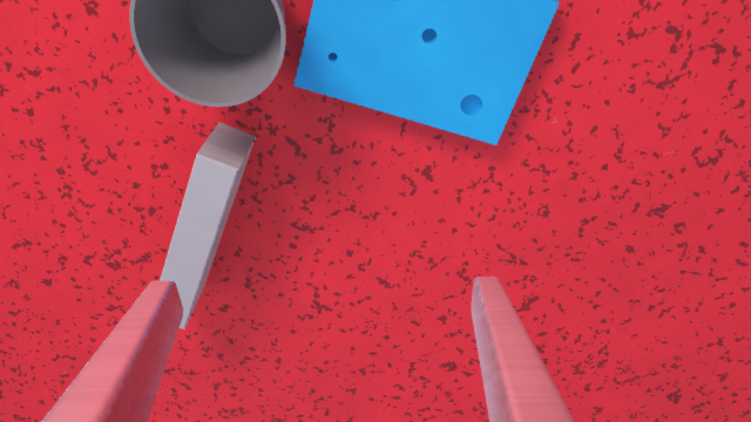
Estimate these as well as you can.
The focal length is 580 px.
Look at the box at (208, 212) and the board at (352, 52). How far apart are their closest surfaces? Approximately 4.3 centimetres
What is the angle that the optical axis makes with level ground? Approximately 60 deg
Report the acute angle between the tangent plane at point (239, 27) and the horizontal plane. Approximately 0 deg
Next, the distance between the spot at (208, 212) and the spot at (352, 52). Approximately 11.7 centimetres
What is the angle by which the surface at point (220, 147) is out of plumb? Approximately 0 deg
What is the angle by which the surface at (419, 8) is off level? Approximately 0 deg
